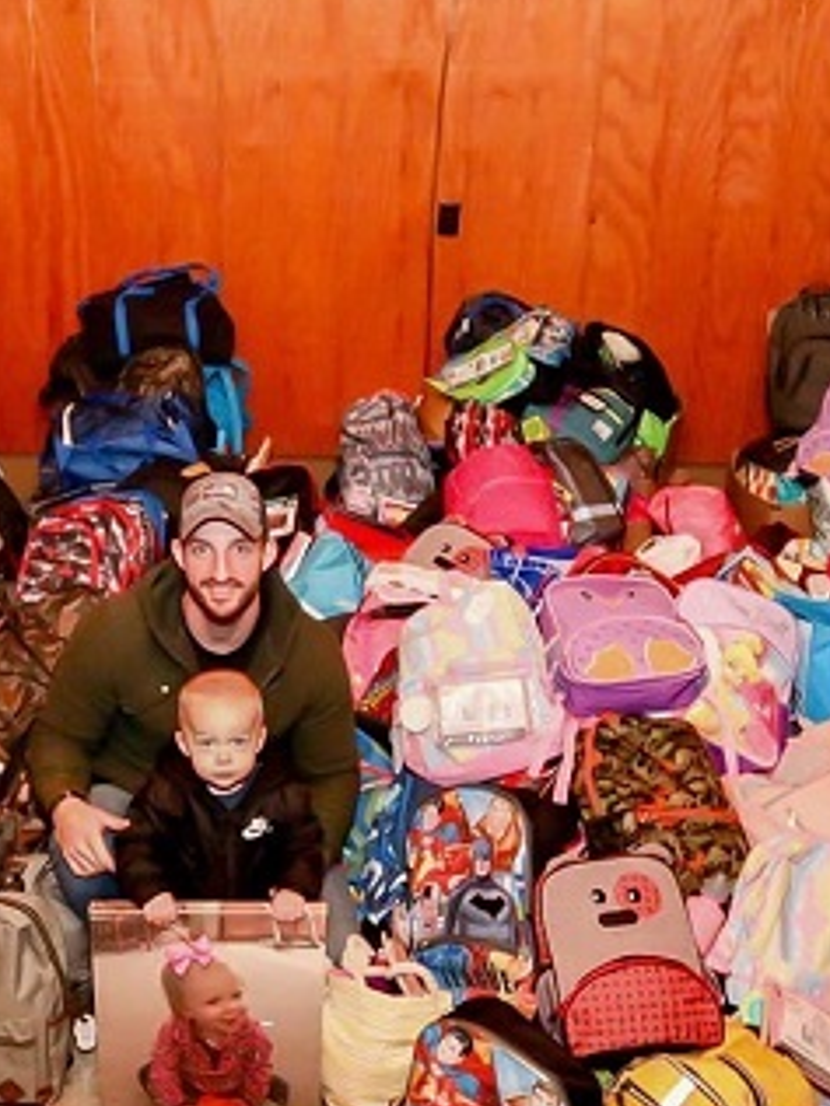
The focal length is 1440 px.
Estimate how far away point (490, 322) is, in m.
4.854
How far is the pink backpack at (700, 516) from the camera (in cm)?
450.0
